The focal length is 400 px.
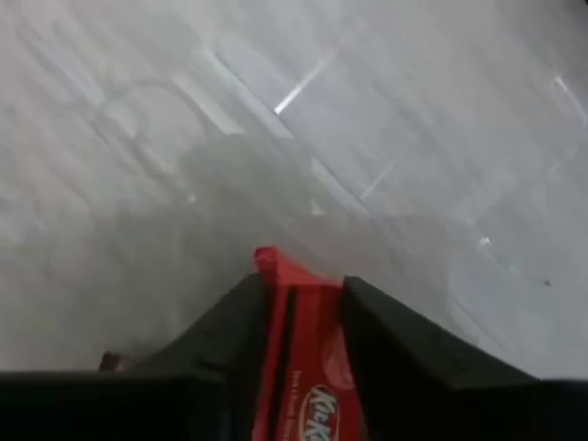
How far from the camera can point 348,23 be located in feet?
0.371

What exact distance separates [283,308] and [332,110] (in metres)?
0.057

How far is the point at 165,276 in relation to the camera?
115 mm

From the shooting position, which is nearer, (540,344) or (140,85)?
(140,85)

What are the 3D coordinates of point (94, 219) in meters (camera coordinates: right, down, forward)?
(-0.058, 0.000, 0.111)

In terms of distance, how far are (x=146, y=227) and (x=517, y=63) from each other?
4.67 inches

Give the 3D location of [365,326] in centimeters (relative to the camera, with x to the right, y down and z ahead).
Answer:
(1.5, 2.3, 8.6)

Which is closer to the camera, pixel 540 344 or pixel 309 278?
pixel 309 278

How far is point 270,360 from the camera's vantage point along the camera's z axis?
3.96 inches

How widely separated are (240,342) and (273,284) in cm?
3.7

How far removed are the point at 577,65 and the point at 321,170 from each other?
0.082m

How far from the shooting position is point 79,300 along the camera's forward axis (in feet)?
0.370

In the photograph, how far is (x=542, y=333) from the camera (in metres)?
0.129

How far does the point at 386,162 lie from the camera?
4.66 inches

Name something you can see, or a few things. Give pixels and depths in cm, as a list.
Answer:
- red bar (298, 355): 10.3 cm

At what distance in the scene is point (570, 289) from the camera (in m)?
0.129

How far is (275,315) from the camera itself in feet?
0.331
